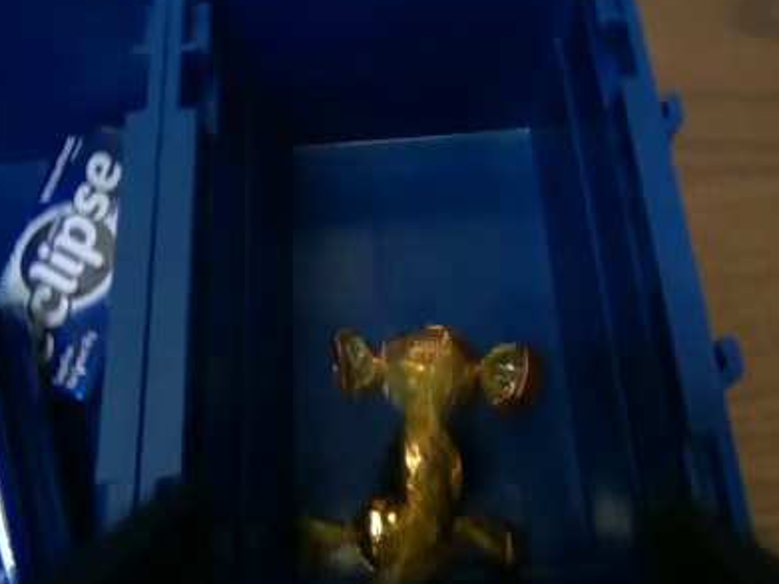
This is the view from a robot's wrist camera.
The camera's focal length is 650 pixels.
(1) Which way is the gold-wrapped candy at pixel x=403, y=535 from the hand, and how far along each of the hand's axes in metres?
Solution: 0.008 meters to the left, then 0.053 meters down, then 0.034 meters forward
